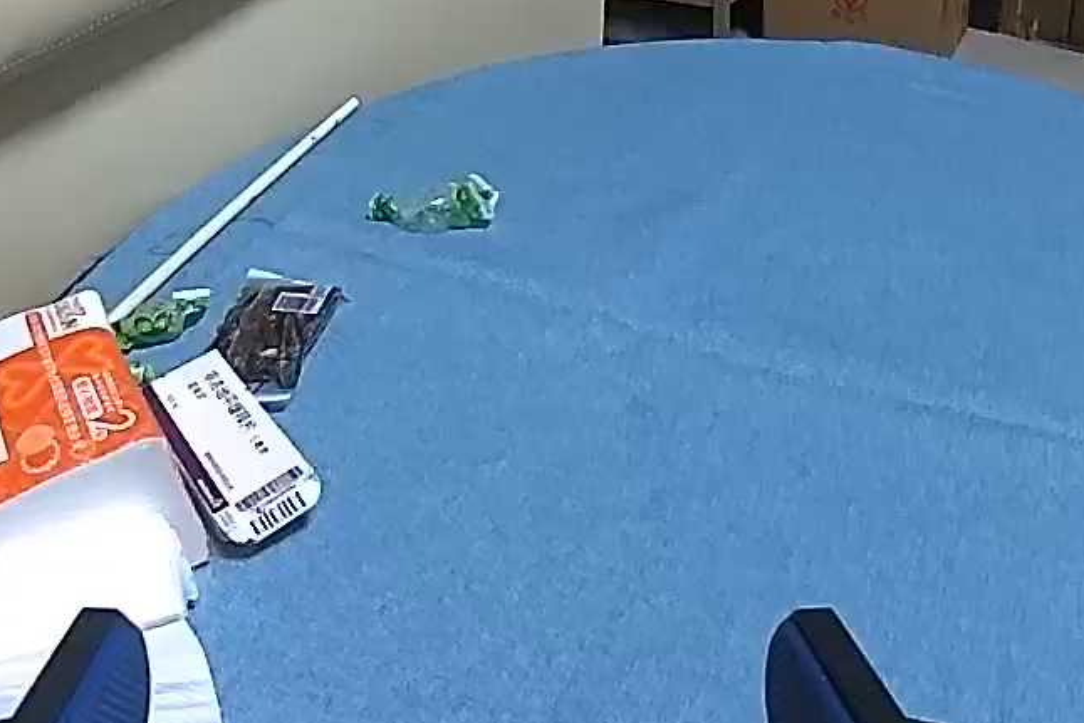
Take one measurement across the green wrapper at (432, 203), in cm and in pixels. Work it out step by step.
Physical size ≈ 7.7 cm
Edges: (367, 208), (496, 200)
Apparent size = sqrt((496 - 367)^2 + (208 - 200)^2) = 129 px
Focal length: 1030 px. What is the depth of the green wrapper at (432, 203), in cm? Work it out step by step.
Depth = focal length * physical size / apparent size = 1030 * 7.7 / 129 = 61.5 cm
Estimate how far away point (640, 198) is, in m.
0.59
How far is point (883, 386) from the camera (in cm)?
43.6
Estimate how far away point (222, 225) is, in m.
0.61
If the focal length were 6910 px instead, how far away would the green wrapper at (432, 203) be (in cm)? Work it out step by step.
Depth = focal length * physical size / apparent size = 6910 * 7.7 / 129 = 412.5 cm
